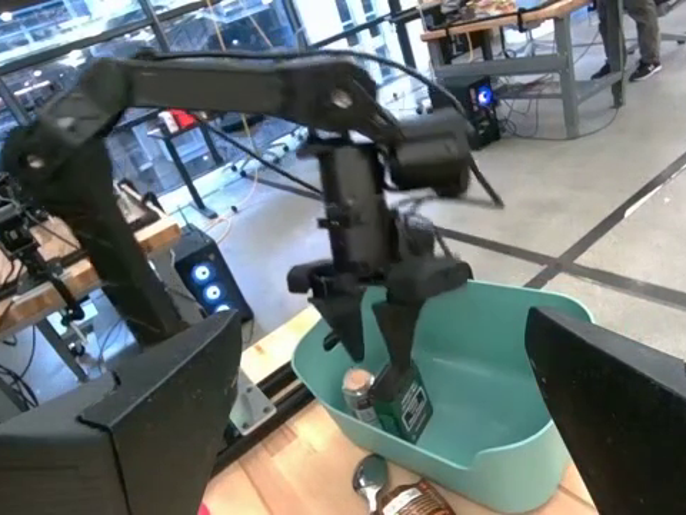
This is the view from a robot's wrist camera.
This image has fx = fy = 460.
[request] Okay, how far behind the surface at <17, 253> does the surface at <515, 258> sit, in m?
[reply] ~0.89 meters
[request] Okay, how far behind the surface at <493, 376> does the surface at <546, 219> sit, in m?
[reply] ~1.85 meters
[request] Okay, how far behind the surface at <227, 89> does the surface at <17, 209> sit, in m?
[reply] ~0.82 meters
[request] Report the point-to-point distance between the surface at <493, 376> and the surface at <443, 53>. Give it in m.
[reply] ~3.54 meters
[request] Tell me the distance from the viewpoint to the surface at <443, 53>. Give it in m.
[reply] ~3.57 meters
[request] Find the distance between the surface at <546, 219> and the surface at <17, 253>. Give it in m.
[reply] ~2.25 meters
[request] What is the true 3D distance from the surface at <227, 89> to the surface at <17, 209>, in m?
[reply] ~1.10 meters
